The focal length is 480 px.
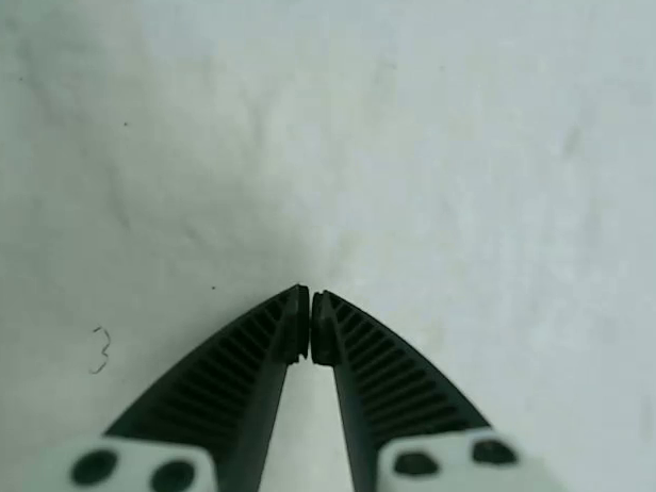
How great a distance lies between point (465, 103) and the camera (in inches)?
5.74

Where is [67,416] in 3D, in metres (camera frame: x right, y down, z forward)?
(-0.079, 0.052, 0.149)

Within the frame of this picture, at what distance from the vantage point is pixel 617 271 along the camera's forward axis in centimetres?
15.7

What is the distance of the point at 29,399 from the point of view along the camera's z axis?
14.8cm

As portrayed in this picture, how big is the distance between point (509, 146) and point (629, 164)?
39mm

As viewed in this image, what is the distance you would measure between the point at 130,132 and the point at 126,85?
0.54 inches

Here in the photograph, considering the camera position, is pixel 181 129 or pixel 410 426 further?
pixel 181 129

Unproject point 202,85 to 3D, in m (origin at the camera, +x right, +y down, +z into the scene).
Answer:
(-0.037, -0.048, 0.144)

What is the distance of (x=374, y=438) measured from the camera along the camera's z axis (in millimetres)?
88

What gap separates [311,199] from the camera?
0.149m

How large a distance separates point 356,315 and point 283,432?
57 mm

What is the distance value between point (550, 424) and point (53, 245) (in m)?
0.168

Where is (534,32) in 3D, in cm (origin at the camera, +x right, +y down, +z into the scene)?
(6.3, -6.5, 14.6)

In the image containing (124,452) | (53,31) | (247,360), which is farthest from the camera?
(53,31)

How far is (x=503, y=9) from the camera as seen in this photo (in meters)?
0.145

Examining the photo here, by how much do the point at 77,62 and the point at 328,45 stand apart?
0.242 ft

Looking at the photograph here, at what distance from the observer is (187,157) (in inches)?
5.78

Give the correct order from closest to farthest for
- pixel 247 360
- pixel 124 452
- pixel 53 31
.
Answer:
1. pixel 124 452
2. pixel 247 360
3. pixel 53 31

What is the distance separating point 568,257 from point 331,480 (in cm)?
10.6

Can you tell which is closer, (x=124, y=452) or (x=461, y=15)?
(x=124, y=452)

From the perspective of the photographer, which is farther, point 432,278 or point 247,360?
point 432,278

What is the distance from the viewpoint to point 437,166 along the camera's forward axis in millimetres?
150

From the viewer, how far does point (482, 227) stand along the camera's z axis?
0.154 m
